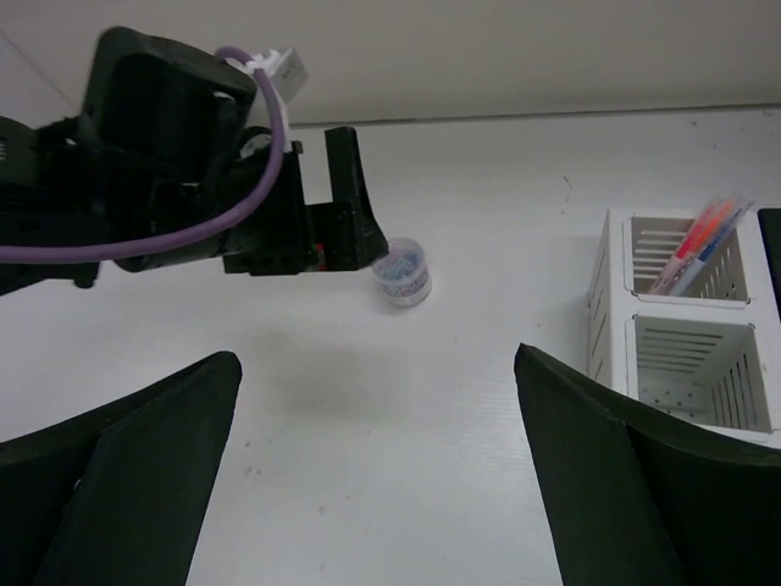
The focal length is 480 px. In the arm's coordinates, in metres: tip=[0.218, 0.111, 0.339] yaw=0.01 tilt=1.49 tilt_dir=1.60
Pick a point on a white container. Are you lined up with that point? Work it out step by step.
White container: at (698, 350)
Spot straight below the gripper: (473, 534)
Offset right in the picture ≈ 0.189 m
Offset up in the picture ≈ 0.102 m
Picture right, in the arm's axes = (cos(yaw), sin(yaw)) = (cos(0.01), sin(0.01)) = (1.000, 0.010)
Picture up, in the arm's axes = (-sin(yaw), cos(yaw)) = (-0.010, 1.000)
Move = offset right × picture right + offset up × picture up = 0.189 × (1.000, 0.010) + 0.102 × (-0.010, 1.000) = (0.188, 0.104) m
New position = tip + move = (0.218, 0.111) + (0.188, 0.104) = (0.406, 0.215) m
Distance to move = √(0.188² + 0.104²) = 0.215 m
Lined up (within 0.02 m)? 0.215 ≥ 0.02, so no
